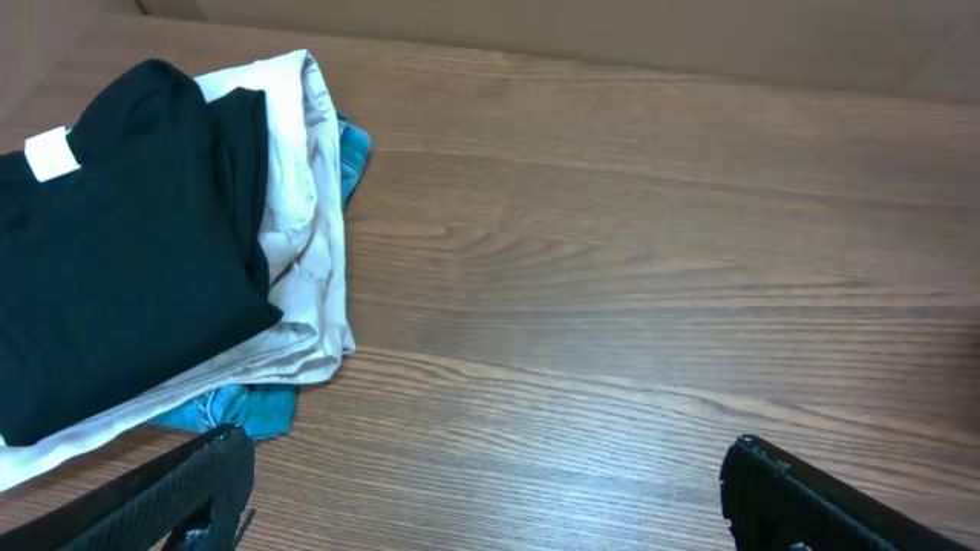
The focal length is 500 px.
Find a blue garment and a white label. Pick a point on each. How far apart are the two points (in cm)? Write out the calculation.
Blue garment: pixel (256, 406), depth ≈ 33.6 cm
White label: pixel (49, 155), depth ≈ 33.4 cm
Gap in the image plane ≈ 22.1 cm
Depth gap = 33.6 - 33.4 = 0.2 cm
Total distance = √(gap in the image plane² + depth gap²) = √(22.1² + 0.2²) = 22.1 cm
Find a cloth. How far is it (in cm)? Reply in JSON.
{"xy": [130, 297], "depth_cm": 27.2}
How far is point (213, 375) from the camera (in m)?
0.315
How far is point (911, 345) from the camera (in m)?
0.401
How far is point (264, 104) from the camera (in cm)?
37.5
